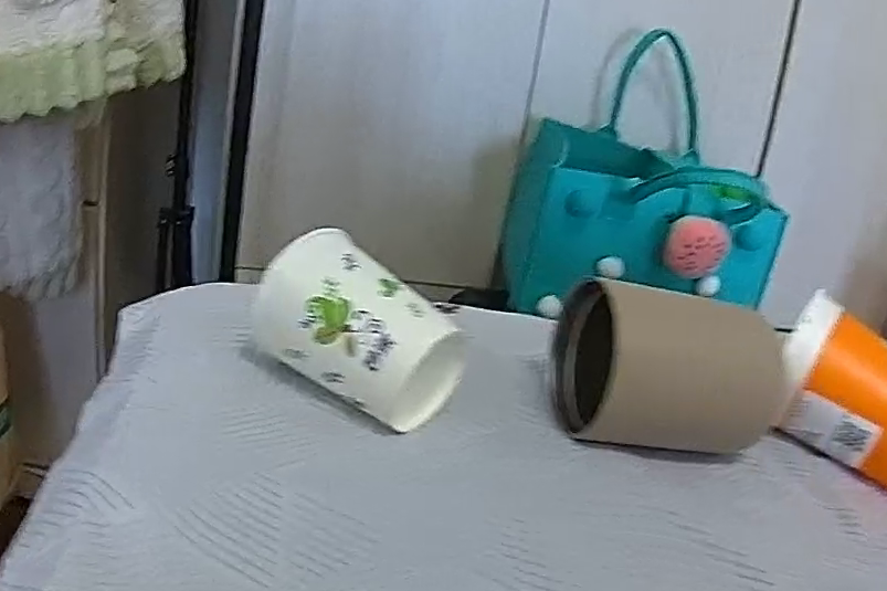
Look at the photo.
Please estimate the real-world length of the white paper cup at <327, 316>, taking its longest visible dimension. Roughly is fine. Tell me briefly. -> Somewhere around 10 cm.
Which has the larger distance to the camera, the white paper cup at <327, 316> or the teal felt bag at <603, 207>? Tell me briefly. -> The teal felt bag is further away.
Tell me the width of the white paper cup at <327, 316> in the real world. Roughly is fine. Tell me briefly. -> My estimate is 6 cm.
